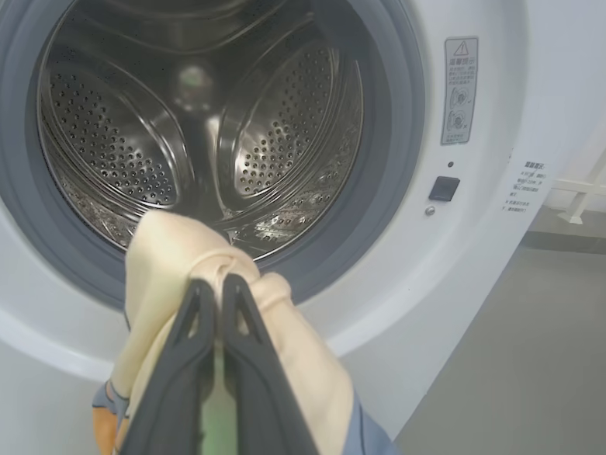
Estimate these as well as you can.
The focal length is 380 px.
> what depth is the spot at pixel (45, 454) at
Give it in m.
0.38 metres
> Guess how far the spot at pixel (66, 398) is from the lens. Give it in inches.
13 inches
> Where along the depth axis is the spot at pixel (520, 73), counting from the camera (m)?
0.30 metres
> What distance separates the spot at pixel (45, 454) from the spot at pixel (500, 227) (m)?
0.51 metres
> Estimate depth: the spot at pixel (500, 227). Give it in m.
0.38 metres
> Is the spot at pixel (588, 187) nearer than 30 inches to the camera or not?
No
